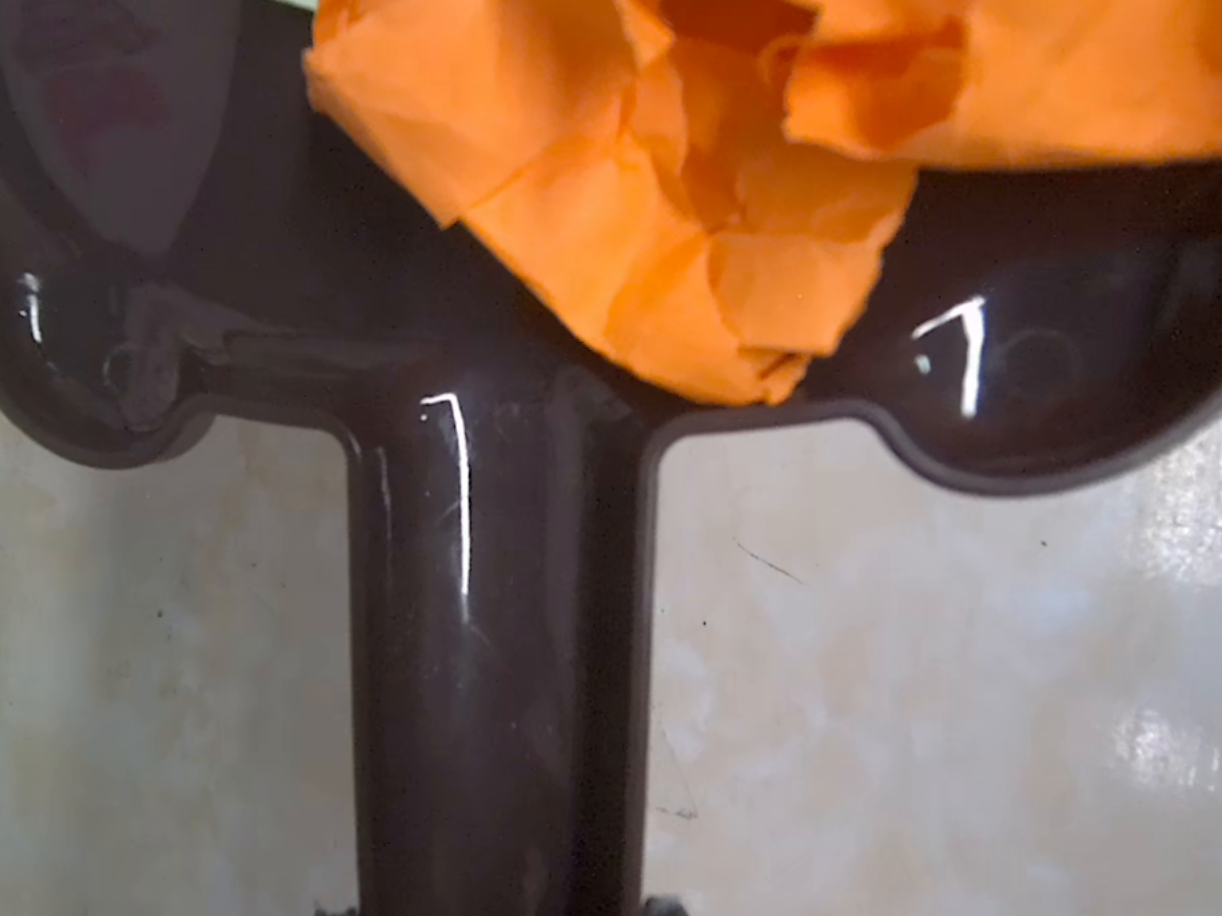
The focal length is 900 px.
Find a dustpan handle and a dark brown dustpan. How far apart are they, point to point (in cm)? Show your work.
Dustpan handle: pixel (502, 477), depth ≈ 8.4 cm
Dark brown dustpan: pixel (191, 259), depth ≈ 9.7 cm
Difference in the image plane ≈ 4.0 cm
Depth difference = 9.7 − 8.4 = 1.3 cm
Straight-line distance = √(difference in the image plane² + depth difference²) = √(4.0² + 1.3²) = 4.2 cm
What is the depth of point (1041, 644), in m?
0.193
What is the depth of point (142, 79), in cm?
9.8
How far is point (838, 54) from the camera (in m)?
0.063
